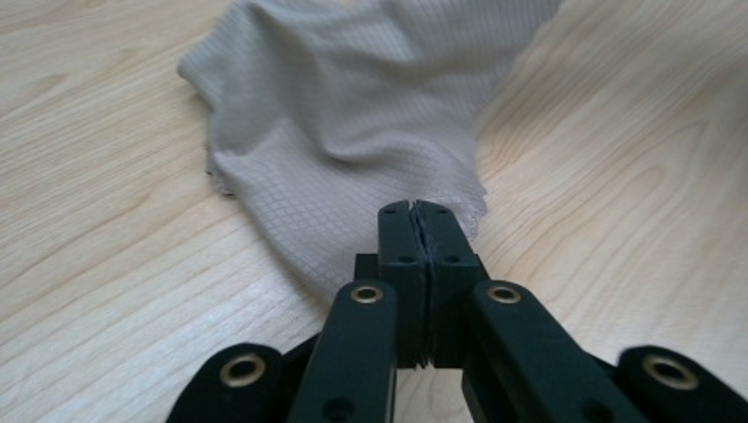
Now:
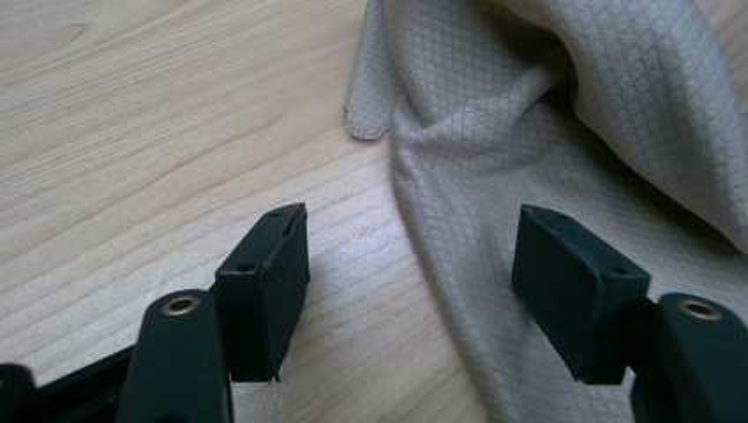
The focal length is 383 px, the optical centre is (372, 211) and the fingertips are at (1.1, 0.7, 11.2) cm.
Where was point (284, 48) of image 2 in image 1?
[151, 128]
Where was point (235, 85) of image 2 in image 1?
[102, 170]
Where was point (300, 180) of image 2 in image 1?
[165, 257]
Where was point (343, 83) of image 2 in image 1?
[207, 158]
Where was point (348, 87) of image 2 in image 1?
[211, 162]
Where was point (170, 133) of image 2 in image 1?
[34, 225]
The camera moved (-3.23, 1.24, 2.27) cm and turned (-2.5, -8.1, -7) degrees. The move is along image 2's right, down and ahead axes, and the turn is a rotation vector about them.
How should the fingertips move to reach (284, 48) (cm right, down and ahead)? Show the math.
Same point in image 1: (151, 128)
Lens distortion: small
Without the rotation = (151, 128) rotated by (2.5, 8.1, 7) degrees = (228, 95)
Disparity in x = 228 - 284 = -56 px
Pixels from centre = 228 - 372 = -144 px
Depth = (focal length * move right - pixels from centre * move ahead) / disparity = (383 * (-3.23) - (-144) * 2.27) / (-56) = (-1237.09 - (-326.88)) / (-56) = -910.21 / (-56) = 16.3 cm
Right of the camera = (x - centre x) * depth / focal length = (284 - 372) * 16.3 / 383 = -3.7 cm
Down from the camera = (y - centre y) * depth / focal length = (48 - 211) * 16.3 / 383 = -6.9 cm
Offset = (right, down, depth) - fingertips = (-3.7, -6.9, 16.3) - (1.1, 0.7, 11.2) = (-4.8, -7.6, 5.1) cm
Between the fingers? no
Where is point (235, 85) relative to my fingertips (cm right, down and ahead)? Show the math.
Same point in image 1: (102, 170)
Lens distortion: small
Without the rotation = (102, 170) rotated by (2.5, 8.1, 7) degrees = (182, 130)
Disparity in x = 182 - 235 = -53 px
Pixels from centre = 182 - 372 = -190 px
Depth = (focal length * move right - pixels from centre * move ahead) / disparity = (383 * (-3.23) - (-190) * 2.27) / (-53) = (-1237.09 - (-431.3)) / (-53) = -805.79 / (-53) = 15.2 cm
Right of the camera = (x - centre x) * depth / focal length = (235 - 372) * 15.2 / 383 = -5.4 cm
Down from the camera = (y - centre y) * depth / focal length = (85 - 211) * 15.2 / 383 = -5.0 cm
Offset = (right, down, depth) - fingertips = (-5.4, -5.0, 15.2) - (1.1, 0.7, 11.2) = (-6.5, -5.7, 4.0) cm
Between the fingers? no
